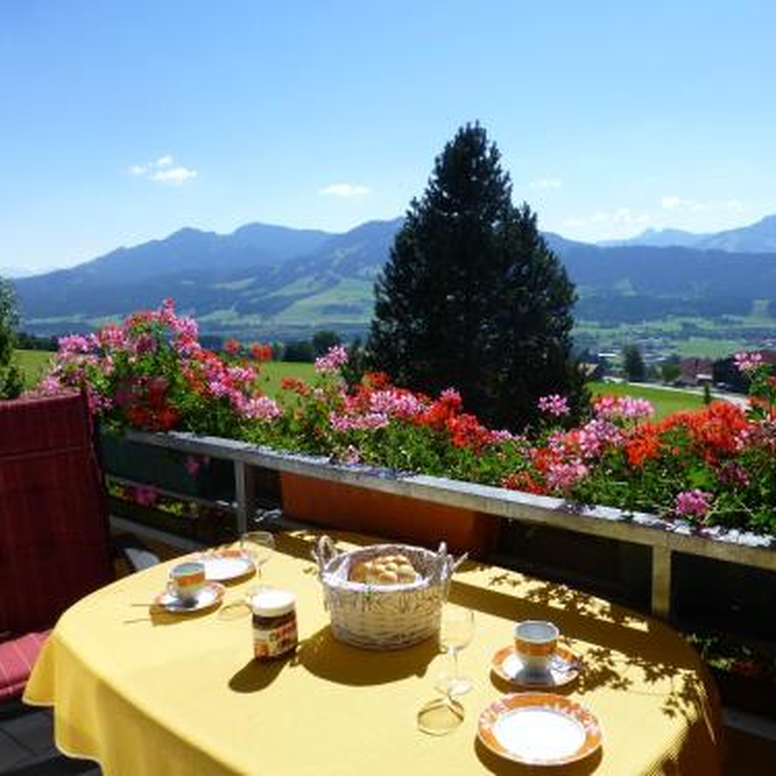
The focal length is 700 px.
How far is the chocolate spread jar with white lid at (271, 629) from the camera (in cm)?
149.6
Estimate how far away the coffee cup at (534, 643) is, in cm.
139.9
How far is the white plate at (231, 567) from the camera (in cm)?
204.9
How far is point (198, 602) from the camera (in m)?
1.80
